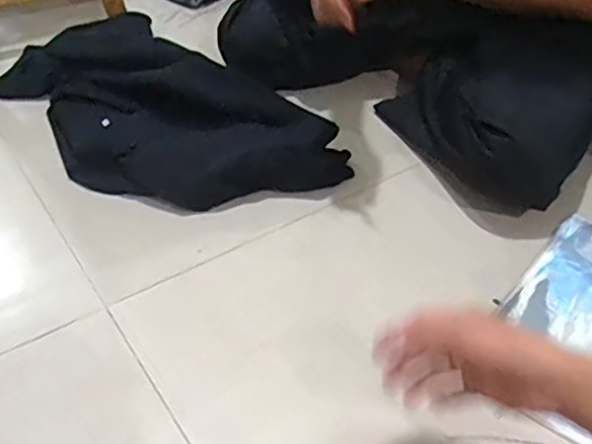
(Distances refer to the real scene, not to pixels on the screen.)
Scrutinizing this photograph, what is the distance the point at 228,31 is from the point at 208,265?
460mm

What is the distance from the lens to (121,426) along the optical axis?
61.9 cm

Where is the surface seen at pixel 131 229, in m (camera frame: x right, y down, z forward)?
(-0.215, 0.010, 0.839)

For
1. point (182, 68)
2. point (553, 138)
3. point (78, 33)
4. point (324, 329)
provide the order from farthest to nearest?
point (78, 33)
point (182, 68)
point (553, 138)
point (324, 329)

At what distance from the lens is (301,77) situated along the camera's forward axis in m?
1.07

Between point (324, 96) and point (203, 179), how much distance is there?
29.3 centimetres

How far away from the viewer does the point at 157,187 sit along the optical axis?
0.88 m

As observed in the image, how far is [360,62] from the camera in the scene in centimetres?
105.6

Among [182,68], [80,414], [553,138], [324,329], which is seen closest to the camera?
[80,414]

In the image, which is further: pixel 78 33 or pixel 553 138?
pixel 78 33

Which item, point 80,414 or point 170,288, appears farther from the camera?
point 170,288

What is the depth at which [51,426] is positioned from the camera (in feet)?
2.05

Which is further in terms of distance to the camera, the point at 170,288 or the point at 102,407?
the point at 170,288

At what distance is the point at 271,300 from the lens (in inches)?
30.76

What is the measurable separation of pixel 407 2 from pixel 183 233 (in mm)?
518

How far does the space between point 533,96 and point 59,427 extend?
0.71 meters

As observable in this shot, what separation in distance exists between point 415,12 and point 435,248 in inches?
16.02

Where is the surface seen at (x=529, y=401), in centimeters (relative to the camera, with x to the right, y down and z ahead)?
(16.6, 12.8, 44.9)

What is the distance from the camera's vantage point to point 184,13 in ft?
4.29

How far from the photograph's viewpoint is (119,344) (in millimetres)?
700

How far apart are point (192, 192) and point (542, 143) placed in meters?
0.47

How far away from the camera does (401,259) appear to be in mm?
846

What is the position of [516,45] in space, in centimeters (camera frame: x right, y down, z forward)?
(34.2, -27.3, 98.5)
